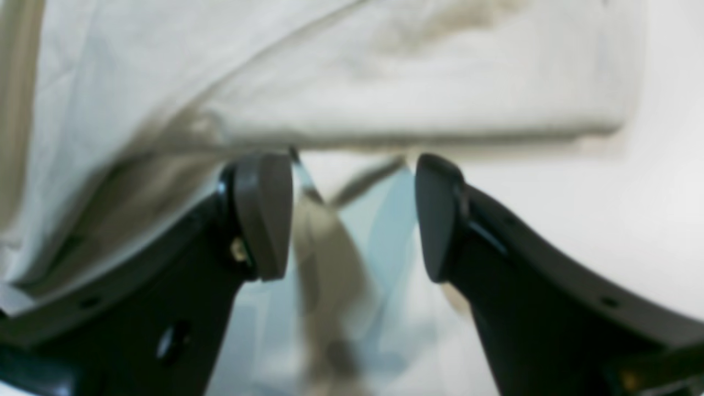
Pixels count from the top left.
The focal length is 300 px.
[request] how far between the surface at column 163, row 179 and the surface at column 277, row 69
Tell me briefly.
[reply] The distance is about 6.8 centimeters.
[request] Which one's nearer, the surface at column 543, row 151 or the surface at column 163, row 179? Tell me briefly.
[reply] That would be the surface at column 543, row 151.
[request] Tell me whether the surface at column 622, row 168 is closer to the camera than the surface at column 55, row 225. Yes or no?
[reply] Yes
[request] How far away does the surface at column 514, row 91 sit from the point where this was shot? Tell me briefly.
[reply] I'd estimate 10.2 centimeters.
[request] Estimate the camera's range to the surface at column 139, row 57. Tell me briefly.
[reply] It's roughly 11.5 centimeters from the lens.
[request] How much distance lies between the surface at column 139, row 57 and the surface at column 514, row 91, point to point? Tell me briefly.
[reply] I'd say 13.9 centimeters.
[request] Measure how far the surface at column 543, row 151 and the surface at column 55, row 225 are from each other. Tell me briefly.
[reply] That's roughly 20.1 centimeters.
[request] Please report the distance between the lens and the surface at column 277, row 69. Tell me briefly.
[reply] Close to 10.8 centimeters.
